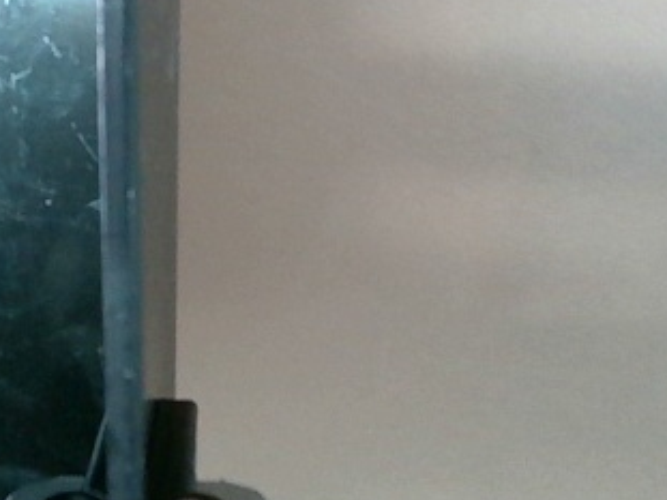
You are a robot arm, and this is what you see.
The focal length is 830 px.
[request] Estimate the camera's range to pixel [166, 211]. No need to be exact.
[reply] 14 cm
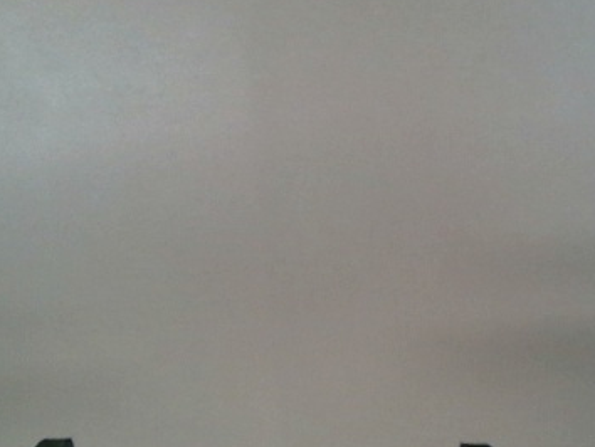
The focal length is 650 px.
[request] Estimate the camera's range to pixel [192, 262]. No need to be exact.
[reply] 55 cm
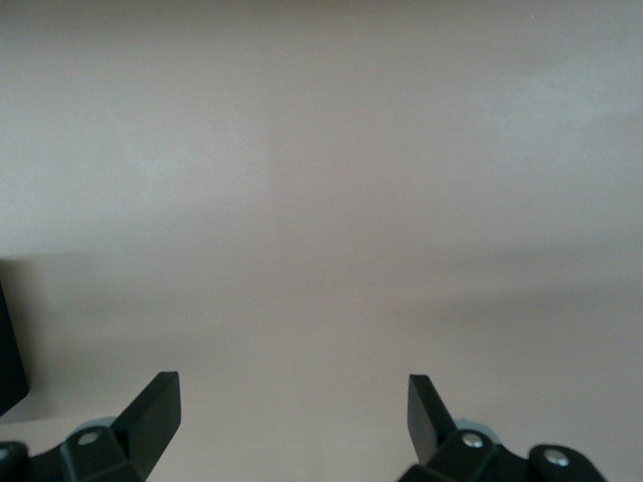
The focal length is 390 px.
[request] Estimate the camera's range to pixel [282, 370]. No need to be exact.
[reply] 56 cm
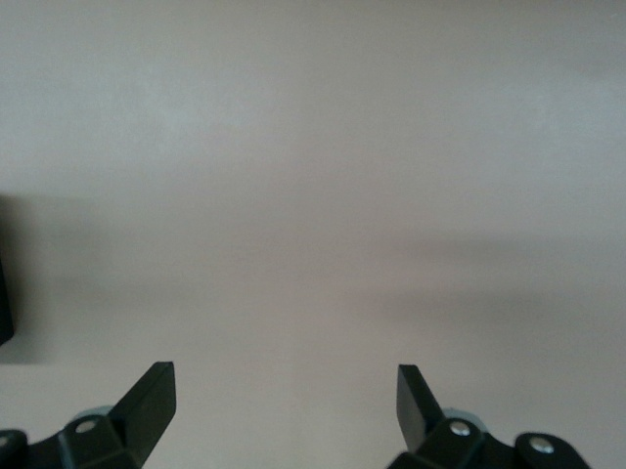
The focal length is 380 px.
[request] Estimate the camera's range to pixel [60, 221]. No need to be exact.
[reply] 51 cm
